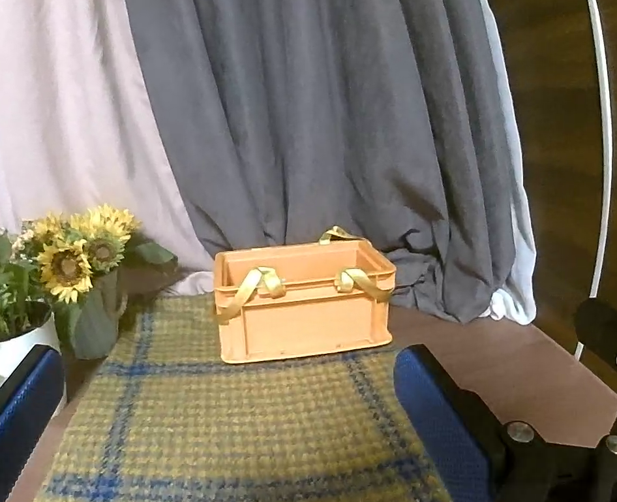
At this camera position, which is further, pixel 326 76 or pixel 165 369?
pixel 326 76

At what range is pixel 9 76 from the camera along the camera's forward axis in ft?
1.839

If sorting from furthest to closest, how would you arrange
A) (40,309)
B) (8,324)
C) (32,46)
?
(32,46) → (40,309) → (8,324)

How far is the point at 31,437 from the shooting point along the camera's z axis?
0.233 ft

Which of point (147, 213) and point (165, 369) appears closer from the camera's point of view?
point (165, 369)

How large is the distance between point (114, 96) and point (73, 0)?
0.223 metres

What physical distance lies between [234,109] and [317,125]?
0.158 metres

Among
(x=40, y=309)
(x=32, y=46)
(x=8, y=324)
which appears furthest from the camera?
(x=32, y=46)

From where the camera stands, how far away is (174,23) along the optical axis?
0.615 m

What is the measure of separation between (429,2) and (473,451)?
72.1 centimetres

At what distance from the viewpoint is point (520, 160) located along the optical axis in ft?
2.242

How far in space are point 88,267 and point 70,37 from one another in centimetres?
46.1

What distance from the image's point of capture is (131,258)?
0.706 m

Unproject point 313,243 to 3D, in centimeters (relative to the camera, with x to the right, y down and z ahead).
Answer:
(1.0, -1.6, 80.9)

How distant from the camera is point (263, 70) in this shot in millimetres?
700

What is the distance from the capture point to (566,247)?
0.604 m

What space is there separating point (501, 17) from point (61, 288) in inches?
36.70

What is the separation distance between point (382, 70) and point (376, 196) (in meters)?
0.249

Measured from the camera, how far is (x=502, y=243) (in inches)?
27.41

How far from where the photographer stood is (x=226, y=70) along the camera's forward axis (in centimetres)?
67.0

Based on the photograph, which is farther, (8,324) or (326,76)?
(326,76)

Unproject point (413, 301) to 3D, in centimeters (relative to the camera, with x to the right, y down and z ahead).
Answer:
(22.5, 10.6, 83.0)

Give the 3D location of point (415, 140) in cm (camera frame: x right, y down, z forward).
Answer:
(20.1, -19.7, 70.0)
